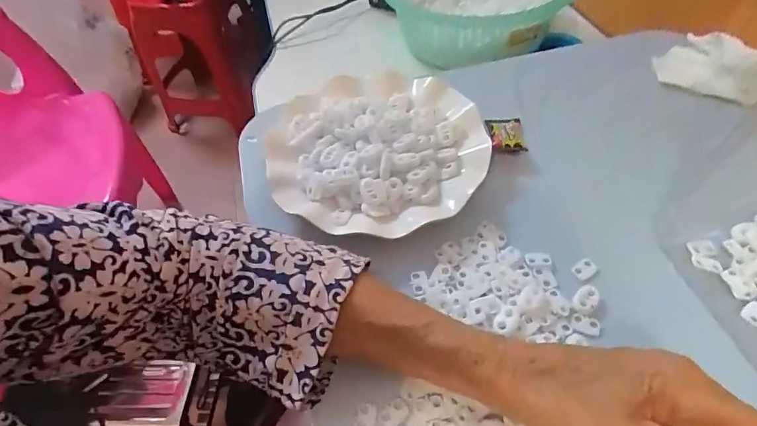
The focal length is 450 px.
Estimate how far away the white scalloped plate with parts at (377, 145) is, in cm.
38.7
